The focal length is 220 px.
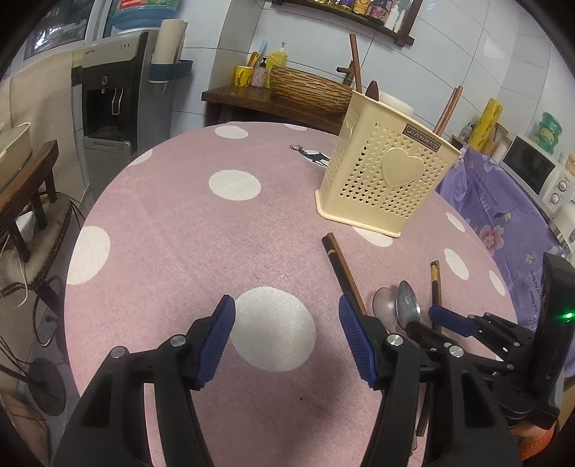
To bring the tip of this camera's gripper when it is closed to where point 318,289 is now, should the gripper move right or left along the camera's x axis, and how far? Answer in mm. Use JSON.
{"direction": "right", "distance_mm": 28}

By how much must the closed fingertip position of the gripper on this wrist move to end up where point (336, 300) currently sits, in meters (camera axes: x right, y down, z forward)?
(0.045, 0.020, 0.061)

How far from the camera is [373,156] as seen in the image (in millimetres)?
208

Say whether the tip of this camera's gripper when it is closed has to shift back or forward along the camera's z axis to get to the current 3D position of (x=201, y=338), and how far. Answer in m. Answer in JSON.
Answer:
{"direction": "back", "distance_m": 0.051}

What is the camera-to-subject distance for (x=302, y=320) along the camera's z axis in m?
0.17

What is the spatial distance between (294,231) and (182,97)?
2.874ft

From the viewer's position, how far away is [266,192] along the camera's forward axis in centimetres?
27.8

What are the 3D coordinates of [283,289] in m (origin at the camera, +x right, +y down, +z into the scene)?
(-0.004, 0.042, 0.186)

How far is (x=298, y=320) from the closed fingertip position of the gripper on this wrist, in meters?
0.05

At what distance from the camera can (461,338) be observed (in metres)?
0.19

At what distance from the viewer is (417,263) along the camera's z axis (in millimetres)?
265

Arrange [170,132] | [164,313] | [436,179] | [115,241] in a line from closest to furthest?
[164,313], [115,241], [436,179], [170,132]

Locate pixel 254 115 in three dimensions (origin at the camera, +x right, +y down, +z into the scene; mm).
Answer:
(-133, -502, 775)

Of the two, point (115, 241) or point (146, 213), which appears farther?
point (146, 213)

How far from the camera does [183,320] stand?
0.14m

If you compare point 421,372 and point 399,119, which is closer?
point 421,372

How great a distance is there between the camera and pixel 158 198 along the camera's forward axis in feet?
0.71

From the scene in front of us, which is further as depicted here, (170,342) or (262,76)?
(262,76)

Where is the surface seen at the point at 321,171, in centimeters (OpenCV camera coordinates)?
(5.8, -12.2, 36.8)

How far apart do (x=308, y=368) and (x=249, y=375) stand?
0.04 meters

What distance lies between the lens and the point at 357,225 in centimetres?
27.8

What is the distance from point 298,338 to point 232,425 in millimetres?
84

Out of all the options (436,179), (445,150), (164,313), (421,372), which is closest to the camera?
(421,372)

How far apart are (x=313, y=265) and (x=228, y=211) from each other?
0.357ft

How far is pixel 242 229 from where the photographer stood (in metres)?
0.22

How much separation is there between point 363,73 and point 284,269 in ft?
3.91
